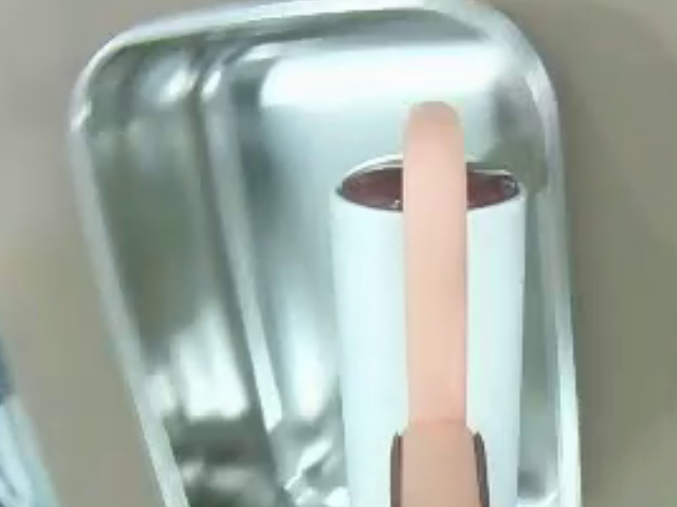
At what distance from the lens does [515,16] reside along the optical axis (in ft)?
0.790

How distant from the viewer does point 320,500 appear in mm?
316

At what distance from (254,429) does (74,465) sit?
11.2cm

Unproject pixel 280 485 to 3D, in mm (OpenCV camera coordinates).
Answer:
(-21, 80, 313)

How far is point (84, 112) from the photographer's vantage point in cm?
23.6

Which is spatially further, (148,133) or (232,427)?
(232,427)

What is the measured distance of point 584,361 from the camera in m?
0.266

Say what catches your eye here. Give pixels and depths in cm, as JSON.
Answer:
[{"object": "pink handle", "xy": [442, 363], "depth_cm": 16.8}]

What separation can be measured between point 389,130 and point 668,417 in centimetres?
11.9

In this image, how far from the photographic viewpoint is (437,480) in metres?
0.148

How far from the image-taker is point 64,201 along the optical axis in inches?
12.81

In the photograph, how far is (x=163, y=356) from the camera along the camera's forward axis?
0.269 m

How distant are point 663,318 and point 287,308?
0.120 metres

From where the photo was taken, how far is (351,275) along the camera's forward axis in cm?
19.3

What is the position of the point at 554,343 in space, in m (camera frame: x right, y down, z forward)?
(0.049, 0.020, 0.207)

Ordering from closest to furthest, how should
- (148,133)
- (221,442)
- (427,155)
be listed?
(427,155) → (148,133) → (221,442)

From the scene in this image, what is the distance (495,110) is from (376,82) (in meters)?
0.036
